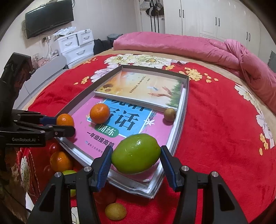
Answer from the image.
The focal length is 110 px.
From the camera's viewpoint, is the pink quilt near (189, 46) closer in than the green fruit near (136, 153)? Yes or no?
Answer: No.
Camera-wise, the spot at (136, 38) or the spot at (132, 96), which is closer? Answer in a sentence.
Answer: Out of the spot at (136, 38) and the spot at (132, 96), closest to the camera is the spot at (132, 96).
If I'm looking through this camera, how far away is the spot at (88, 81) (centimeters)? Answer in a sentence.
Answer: The spot at (88, 81) is at a depth of 31.5 cm.
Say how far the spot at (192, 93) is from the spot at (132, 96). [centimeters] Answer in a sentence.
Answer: The segment joining the spot at (192, 93) and the spot at (132, 96) has a length of 15.4 cm.
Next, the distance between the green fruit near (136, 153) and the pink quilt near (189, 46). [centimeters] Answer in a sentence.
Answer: From the green fruit near (136, 153) to the pink quilt near (189, 46) it is 67.6 cm.
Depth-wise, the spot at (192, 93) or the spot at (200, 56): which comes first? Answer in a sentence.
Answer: Looking at the spot at (192, 93) and the spot at (200, 56), the camera sits closer to the spot at (192, 93).
